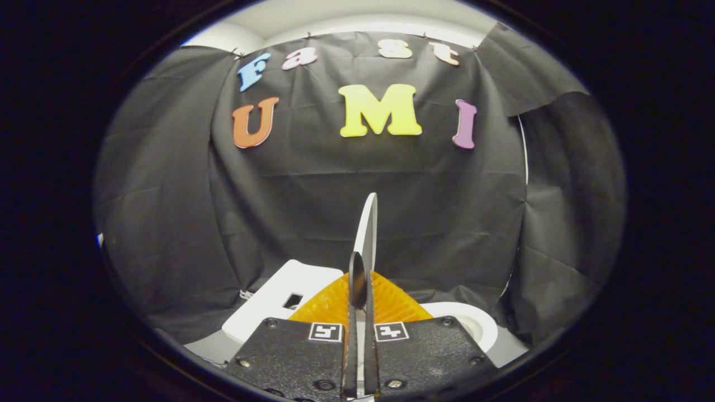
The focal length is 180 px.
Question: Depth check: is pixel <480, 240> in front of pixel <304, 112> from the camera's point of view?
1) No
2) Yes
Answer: 1

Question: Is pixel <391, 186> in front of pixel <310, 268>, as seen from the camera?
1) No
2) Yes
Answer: 1

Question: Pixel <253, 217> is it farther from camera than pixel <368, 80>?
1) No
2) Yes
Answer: 2

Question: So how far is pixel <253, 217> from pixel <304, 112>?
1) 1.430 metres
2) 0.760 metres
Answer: 2

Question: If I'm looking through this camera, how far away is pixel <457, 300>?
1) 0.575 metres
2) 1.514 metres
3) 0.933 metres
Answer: 3

